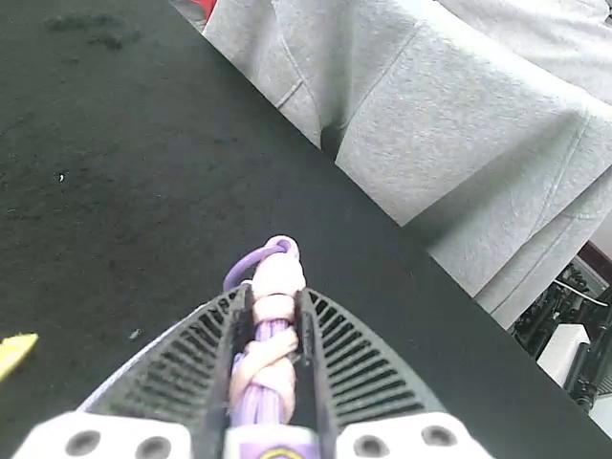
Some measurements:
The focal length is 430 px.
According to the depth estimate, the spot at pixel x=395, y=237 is 504 mm from the camera.
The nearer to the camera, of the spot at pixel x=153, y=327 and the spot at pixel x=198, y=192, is the spot at pixel x=153, y=327.
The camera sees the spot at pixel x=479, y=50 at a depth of 460 mm.
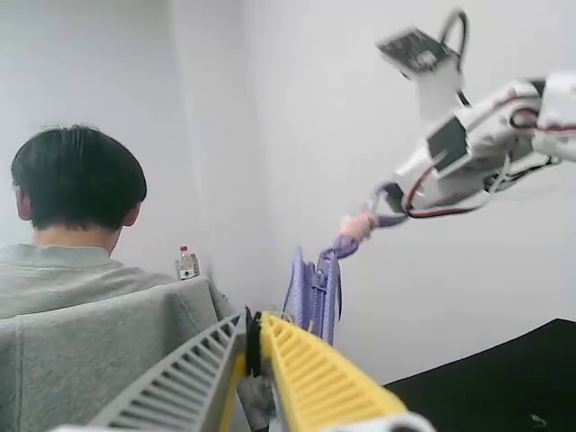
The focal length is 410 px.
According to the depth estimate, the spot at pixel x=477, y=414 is 406 mm from the camera.
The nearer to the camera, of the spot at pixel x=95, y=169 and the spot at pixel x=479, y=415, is the spot at pixel x=479, y=415.
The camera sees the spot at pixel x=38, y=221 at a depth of 589 mm.
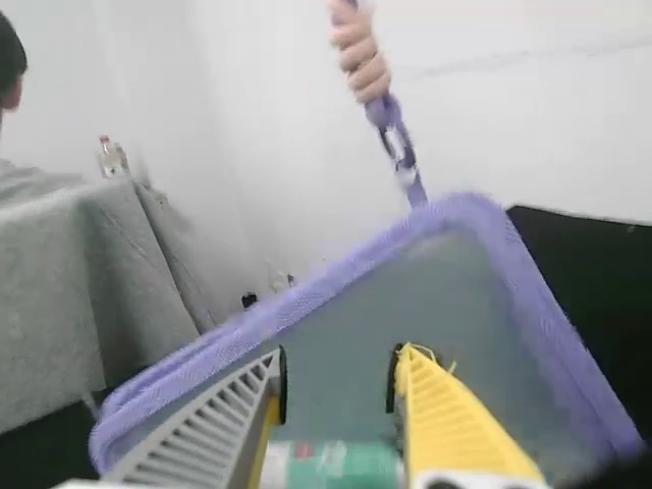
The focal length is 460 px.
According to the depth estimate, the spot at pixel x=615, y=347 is 358 mm from the camera.
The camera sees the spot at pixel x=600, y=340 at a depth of 369 mm.
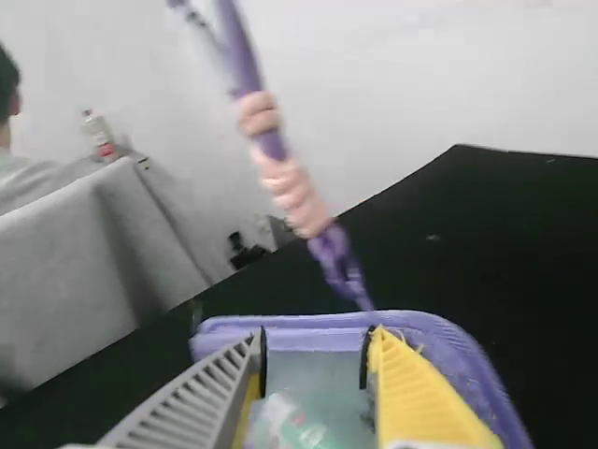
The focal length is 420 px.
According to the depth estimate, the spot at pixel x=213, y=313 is 498 mm from the camera.
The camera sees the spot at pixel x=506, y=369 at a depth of 333 mm.
